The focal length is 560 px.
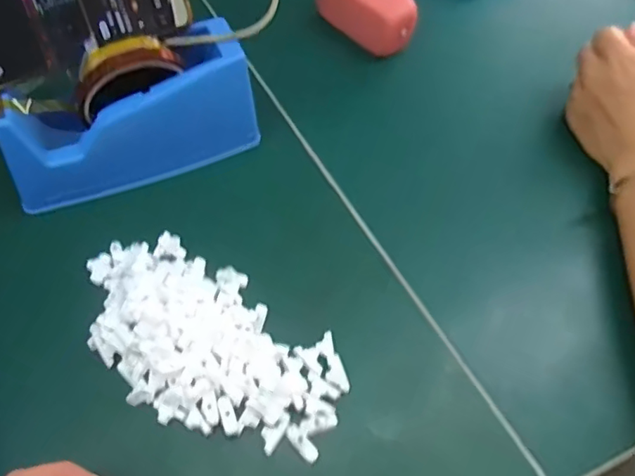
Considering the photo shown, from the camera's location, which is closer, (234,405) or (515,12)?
(234,405)

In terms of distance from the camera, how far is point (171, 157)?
0.449m

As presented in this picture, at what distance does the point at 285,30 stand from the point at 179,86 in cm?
19.9

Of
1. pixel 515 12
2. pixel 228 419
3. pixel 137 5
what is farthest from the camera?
pixel 515 12

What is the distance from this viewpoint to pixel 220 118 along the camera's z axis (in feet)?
1.443

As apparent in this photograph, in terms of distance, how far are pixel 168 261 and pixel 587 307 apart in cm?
30.4

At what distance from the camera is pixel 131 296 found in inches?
14.55

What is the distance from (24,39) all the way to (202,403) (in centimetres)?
28.5

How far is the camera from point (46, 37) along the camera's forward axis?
0.370 m

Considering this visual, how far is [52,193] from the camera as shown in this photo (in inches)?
16.22

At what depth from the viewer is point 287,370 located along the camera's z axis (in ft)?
1.206

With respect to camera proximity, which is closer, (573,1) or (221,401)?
(221,401)

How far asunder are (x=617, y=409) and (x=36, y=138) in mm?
426

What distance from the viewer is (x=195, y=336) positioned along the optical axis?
0.365 m

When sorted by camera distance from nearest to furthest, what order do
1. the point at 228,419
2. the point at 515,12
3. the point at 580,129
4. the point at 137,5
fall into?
the point at 228,419 < the point at 137,5 < the point at 580,129 < the point at 515,12

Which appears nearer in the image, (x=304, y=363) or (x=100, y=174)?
(x=304, y=363)

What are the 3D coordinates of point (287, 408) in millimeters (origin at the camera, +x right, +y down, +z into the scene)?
(-22, 106, 355)

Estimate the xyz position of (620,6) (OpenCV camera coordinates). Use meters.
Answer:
(0.307, -0.242, 0.631)

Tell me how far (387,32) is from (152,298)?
1.080ft

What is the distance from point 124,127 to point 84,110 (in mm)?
31

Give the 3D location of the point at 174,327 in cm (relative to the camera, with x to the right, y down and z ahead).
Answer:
(-9.7, 6.0, 36.2)

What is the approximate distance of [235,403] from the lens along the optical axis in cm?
35.4

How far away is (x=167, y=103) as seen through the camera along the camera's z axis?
1.304 feet
